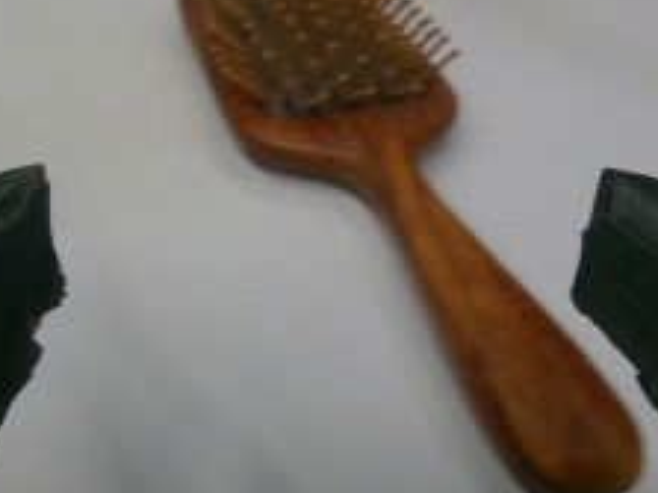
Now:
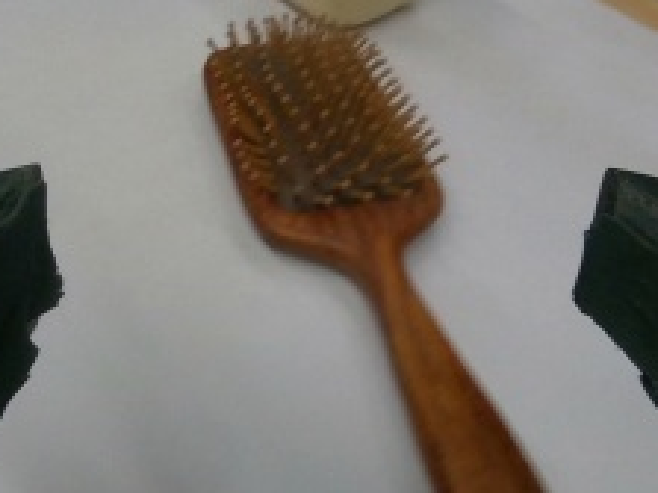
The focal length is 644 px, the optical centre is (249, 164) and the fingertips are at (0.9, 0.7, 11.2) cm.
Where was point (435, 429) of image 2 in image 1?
[473, 336]
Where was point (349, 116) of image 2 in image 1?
[342, 7]
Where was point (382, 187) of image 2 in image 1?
[386, 85]
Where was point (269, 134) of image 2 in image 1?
[251, 31]
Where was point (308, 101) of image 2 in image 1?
out of view
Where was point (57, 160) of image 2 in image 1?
[19, 92]
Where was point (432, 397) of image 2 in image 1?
[466, 300]
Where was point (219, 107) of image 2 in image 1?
[195, 23]
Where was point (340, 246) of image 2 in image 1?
[342, 153]
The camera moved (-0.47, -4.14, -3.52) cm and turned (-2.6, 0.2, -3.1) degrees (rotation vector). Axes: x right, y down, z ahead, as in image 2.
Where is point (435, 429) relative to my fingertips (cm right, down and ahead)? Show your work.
Same point in image 1: (473, 336)
Lens distortion: small
Without the rotation = (473, 336) rotated by (2.6, -0.2, 3.1) degrees = (459, 316)
Disparity in y = 316 - 429 = -113 px
Pixels from centre = 316 - 164 = 152 px
Depth = (focal length · move down - pixels from centre · move ahead) / disparity = (644 · (-4.14) - 152 · (-3.52)) / (-113) = (-2666.16 - (-535.04)) / (-113) = -2131.12 / (-113) = 18.9 cm
Right of the camera = (x - centre x) · depth / focal length = (435 - 249) · 18.9 / 644 = 5.5 cm
Down from the camera = (y - centre y) · depth / focal length = (429 - 164) · 18.9 / 644 = 7.8 cm
Offset = (right, down, depth) - fingertips = (5.5, 7.8, 18.9) - (0.9, 0.7, 11.2) = (4.6, 7.1, 7.7) cm
Is that point where the fingertips would close? no
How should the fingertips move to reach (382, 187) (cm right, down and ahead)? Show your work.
Same point in image 1: (386, 85)
Lens distortion: small
Without the rotation = (386, 85) rotated by (2.6, -0.2, 3.1) degrees = (389, 63)
Disparity in y = 63 - 187 = -124 px
Pixels from centre = 63 - 164 = -101 px
Depth = (focal length · move down - pixels from centre · move ahead) / disparity = (644 · (-4.14) - (-101) · (-3.52)) / (-124) = (-2666.16 - 355.52) / (-124) = -3021.68 / (-124) = 24.4 cm
Right of the camera = (x - centre x) · depth / focal length = (382 - 249) · 24.4 / 644 = 5.0 cm
Down from the camera = (y - centre y) · depth / focal length = (187 - 164) · 24.4 / 644 = 0.9 cm
Offset = (right, down, depth) - fingertips = (5.0, 0.9, 24.4) - (0.9, 0.7, 11.2) = (4.1, 0.2, 13.2) cm
Is that point where the fingertips would close? no
